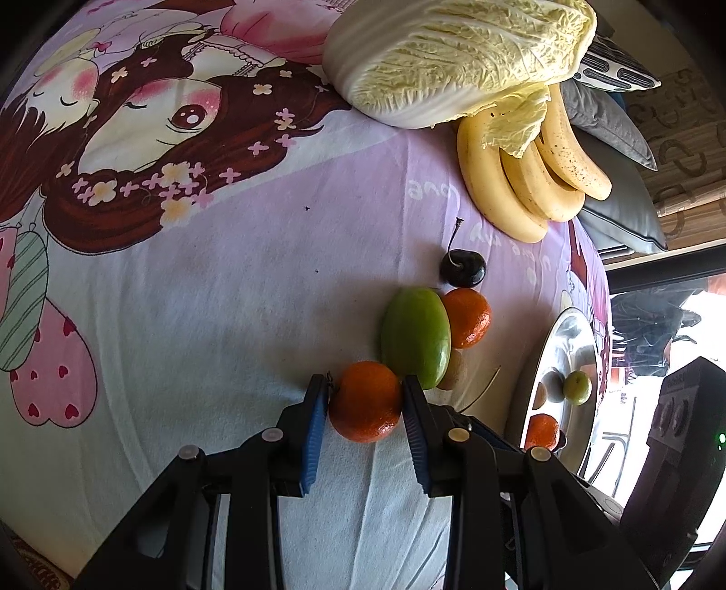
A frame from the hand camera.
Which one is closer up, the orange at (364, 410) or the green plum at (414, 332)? orange
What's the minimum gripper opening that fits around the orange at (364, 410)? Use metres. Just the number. 0.03
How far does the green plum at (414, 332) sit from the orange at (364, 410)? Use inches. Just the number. 2
